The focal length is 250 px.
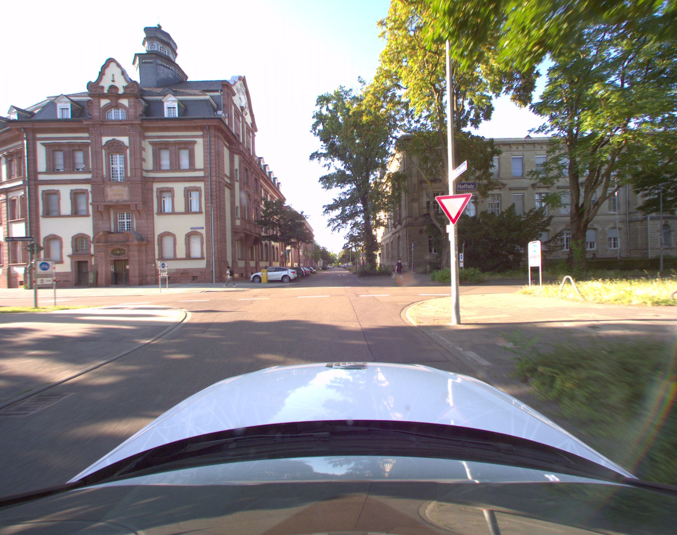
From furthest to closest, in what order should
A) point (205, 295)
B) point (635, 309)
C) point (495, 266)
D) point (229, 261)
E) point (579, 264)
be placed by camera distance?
point (229, 261), point (495, 266), point (579, 264), point (205, 295), point (635, 309)

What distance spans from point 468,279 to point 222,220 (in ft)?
73.4

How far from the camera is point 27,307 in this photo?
11654 mm

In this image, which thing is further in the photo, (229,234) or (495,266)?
(229,234)

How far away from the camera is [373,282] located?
21564mm

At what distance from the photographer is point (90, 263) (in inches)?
940

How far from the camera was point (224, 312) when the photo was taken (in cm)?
898

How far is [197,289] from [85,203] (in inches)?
640

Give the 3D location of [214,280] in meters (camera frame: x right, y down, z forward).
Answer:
(-11.98, 1.34, 23.56)

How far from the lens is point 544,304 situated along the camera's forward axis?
8387 millimetres

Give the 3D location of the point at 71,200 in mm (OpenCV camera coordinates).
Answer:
(-25680, -6127, 23962)

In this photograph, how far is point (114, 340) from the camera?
572cm

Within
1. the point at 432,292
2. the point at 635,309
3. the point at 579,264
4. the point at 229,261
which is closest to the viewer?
the point at 635,309

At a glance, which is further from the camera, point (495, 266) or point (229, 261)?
point (229, 261)

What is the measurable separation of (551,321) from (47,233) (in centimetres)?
3770

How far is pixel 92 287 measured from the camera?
23.3 metres

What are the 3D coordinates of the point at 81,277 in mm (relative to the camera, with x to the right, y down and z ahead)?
(-24972, 1118, 24183)

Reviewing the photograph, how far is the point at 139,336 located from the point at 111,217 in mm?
25634

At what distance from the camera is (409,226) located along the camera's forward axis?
31.4 metres

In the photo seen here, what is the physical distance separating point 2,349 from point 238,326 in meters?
4.36

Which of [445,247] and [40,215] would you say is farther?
[40,215]

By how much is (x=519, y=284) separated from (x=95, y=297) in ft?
91.9

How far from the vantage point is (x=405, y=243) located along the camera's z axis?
32488 millimetres
